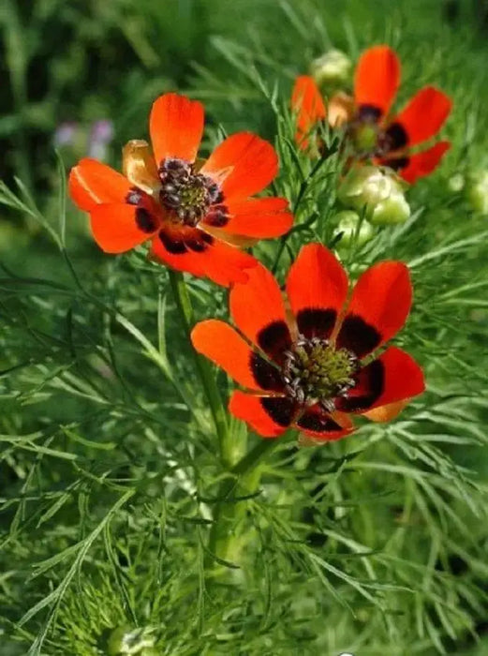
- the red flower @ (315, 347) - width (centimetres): 2.6
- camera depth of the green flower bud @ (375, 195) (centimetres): 24.3
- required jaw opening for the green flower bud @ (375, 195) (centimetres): 0.7
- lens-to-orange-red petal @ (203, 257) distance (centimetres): 21.5
